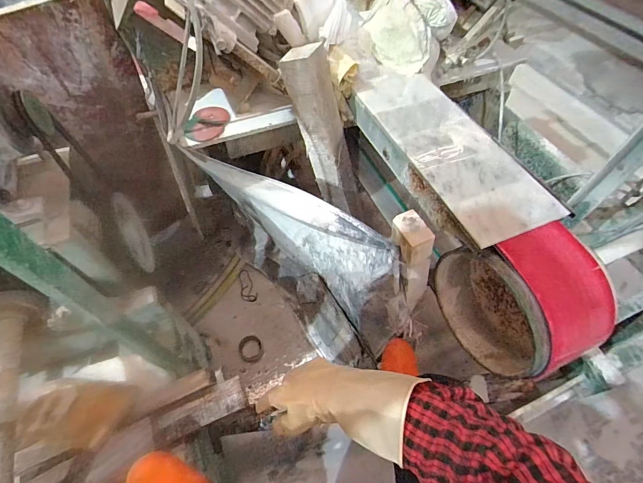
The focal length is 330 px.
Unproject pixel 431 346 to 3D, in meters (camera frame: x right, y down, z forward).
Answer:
(0.413, 0.394, 1.246)

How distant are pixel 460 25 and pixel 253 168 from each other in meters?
0.969

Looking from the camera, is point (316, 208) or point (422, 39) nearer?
point (316, 208)

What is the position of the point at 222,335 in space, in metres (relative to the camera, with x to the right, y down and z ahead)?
(-0.366, 0.348, 1.234)

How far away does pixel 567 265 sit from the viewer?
0.555 metres

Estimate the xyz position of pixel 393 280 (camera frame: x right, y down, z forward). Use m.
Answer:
(0.159, 0.084, 0.729)

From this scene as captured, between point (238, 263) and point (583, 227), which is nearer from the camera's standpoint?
point (583, 227)

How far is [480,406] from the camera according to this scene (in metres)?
0.346

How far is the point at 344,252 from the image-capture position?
32.75 inches

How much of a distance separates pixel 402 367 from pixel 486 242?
1.245 feet

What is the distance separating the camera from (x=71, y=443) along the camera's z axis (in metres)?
0.640

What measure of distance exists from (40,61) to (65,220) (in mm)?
383

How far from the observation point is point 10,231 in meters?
0.360

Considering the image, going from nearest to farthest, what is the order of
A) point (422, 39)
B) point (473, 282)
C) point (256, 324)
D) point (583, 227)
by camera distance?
point (473, 282), point (422, 39), point (583, 227), point (256, 324)

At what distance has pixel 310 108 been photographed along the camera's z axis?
0.775 meters

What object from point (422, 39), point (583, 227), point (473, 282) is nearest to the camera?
point (473, 282)

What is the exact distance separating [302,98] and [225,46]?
0.188m

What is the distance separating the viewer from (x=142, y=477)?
550mm

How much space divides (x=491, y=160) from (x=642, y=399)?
43.74 inches

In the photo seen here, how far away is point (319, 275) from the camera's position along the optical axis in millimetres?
1140

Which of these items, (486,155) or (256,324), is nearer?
(486,155)

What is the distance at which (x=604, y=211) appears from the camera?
3.278 feet

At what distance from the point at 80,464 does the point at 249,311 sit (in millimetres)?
732
